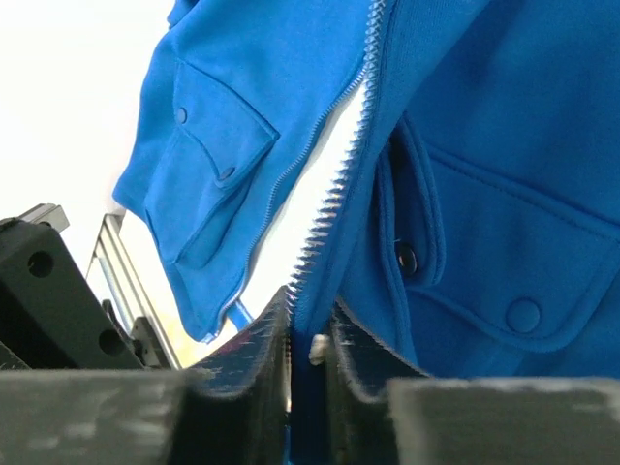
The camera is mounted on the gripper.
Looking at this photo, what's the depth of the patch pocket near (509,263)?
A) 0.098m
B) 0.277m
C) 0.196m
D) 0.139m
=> C) 0.196m
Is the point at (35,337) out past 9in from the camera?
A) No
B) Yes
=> A) No
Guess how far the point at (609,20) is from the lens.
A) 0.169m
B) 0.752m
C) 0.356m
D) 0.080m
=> A) 0.169m
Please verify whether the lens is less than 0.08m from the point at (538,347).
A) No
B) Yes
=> A) No
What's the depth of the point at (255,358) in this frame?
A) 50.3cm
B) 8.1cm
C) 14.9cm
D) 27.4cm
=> B) 8.1cm
